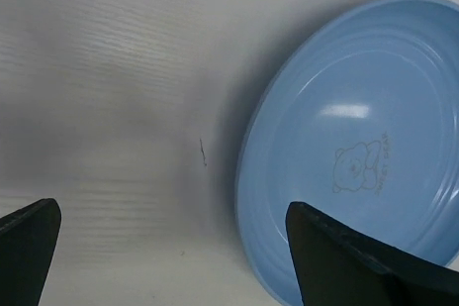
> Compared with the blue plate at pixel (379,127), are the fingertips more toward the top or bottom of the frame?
The fingertips are nearer the bottom of the frame than the blue plate at pixel (379,127).
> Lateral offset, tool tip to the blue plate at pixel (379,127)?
Probably 12.8cm right.
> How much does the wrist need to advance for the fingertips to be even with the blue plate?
Looks like 9.3cm.
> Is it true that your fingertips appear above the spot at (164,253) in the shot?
Yes.
